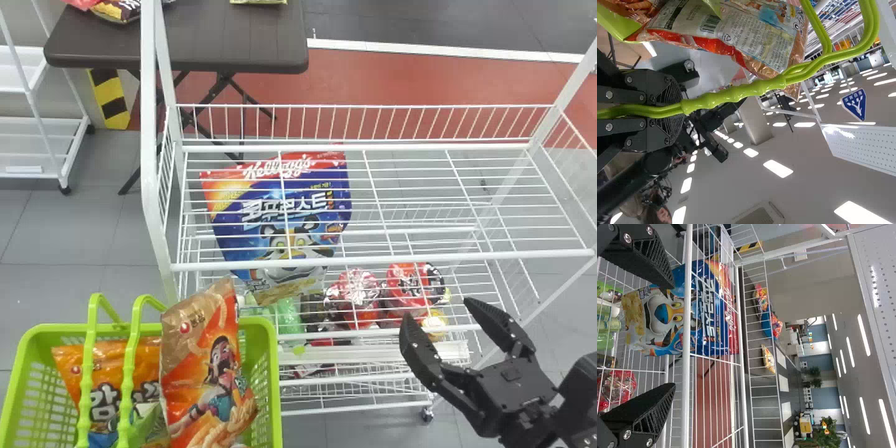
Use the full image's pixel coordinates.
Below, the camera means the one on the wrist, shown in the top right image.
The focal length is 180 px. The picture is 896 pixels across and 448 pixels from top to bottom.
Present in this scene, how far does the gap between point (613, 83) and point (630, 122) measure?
0.093 ft

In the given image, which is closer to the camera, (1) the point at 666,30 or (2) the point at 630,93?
(2) the point at 630,93

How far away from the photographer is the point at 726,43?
0.23 m

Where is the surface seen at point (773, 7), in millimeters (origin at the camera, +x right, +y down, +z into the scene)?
(38, -141, 251)

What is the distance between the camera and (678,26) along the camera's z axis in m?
0.24

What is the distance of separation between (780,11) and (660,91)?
195mm

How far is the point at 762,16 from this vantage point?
0.24 m

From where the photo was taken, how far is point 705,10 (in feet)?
0.78

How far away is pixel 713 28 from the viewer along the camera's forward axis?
0.23m

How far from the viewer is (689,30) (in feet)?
0.76

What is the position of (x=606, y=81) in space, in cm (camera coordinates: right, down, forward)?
(-9.2, -1.9, 12.0)

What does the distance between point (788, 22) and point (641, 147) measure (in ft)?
0.76

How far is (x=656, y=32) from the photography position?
9.53 inches

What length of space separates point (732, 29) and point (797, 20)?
9.7cm

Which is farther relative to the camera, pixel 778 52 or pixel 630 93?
pixel 778 52

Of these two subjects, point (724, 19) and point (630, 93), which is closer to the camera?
point (630, 93)

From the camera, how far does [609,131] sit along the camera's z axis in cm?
11.2
